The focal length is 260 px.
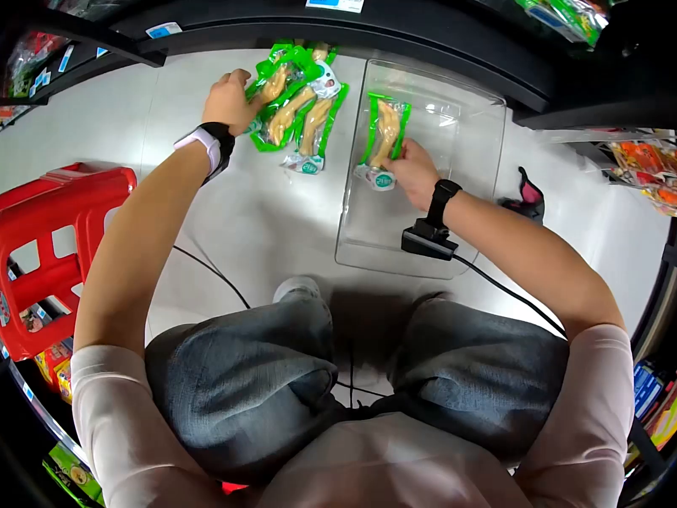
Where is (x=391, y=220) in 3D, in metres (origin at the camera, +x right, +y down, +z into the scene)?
(0.095, -0.059, 0.459)

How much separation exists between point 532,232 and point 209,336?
30.7 centimetres

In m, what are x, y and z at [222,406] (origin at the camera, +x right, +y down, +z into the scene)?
(-0.077, 0.102, 0.138)

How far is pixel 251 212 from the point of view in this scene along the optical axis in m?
0.470

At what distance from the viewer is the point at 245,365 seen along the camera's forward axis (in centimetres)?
18.6

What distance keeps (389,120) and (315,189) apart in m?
0.179

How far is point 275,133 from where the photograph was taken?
397 mm

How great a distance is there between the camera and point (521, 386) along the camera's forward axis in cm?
15.9

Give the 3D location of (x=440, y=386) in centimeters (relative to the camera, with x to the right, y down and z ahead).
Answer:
(9.8, 13.0, 21.5)

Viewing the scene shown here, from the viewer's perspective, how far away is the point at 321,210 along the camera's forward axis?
18.45 inches

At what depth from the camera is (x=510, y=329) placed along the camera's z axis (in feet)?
0.793

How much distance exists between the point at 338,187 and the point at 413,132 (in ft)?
0.566

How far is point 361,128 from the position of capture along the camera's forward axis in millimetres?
420

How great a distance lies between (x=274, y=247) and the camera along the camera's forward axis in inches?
19.29

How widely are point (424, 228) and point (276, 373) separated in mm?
230

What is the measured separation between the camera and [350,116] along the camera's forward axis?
0.437m

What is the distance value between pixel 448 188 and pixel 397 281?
24.2 centimetres
